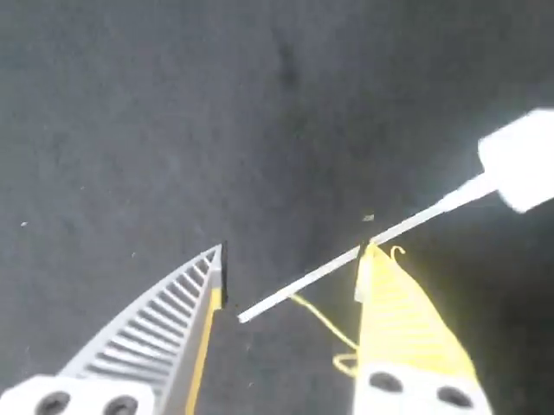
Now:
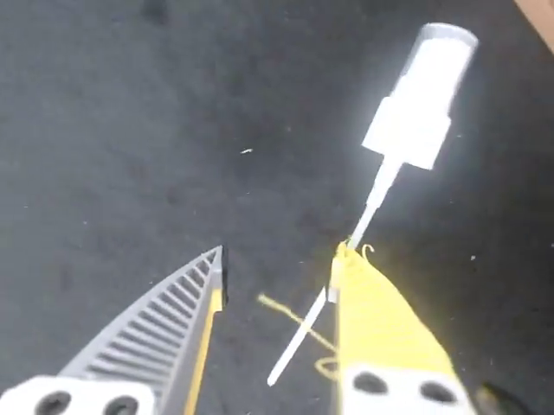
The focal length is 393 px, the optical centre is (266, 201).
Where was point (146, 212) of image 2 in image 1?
[249, 269]
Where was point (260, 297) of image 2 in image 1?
hidden
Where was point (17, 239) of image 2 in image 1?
[113, 282]
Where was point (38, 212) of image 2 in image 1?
[139, 257]
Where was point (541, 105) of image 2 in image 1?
out of view
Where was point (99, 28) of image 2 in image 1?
[232, 84]
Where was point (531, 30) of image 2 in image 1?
out of view
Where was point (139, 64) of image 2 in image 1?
[265, 118]
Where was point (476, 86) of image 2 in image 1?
out of view
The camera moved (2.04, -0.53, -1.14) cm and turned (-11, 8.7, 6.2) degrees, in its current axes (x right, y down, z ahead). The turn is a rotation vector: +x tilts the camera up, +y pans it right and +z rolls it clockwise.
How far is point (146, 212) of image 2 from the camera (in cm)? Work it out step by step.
In image 1: (249, 269)
Lens distortion: small
Without the rotation = (249, 269) rotated by (11, -8.7, -6.2) degrees = (192, 198)
Parallax in x = 192 - 146 = 46 px
Pixels from centre = 192 - 266 = -74 px
Depth = (focal length * move right - pixels from centre * move ahead) / parallax = (393 * 2.04 - (-74) * (-1.14)) / 46 = (801.72 - 84.36) / 46 = 717.36 / 46 = 15.6 cm
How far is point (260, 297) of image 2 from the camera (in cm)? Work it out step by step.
In image 1: hidden, so can't triangulate
Depth ≈ 15.8 cm
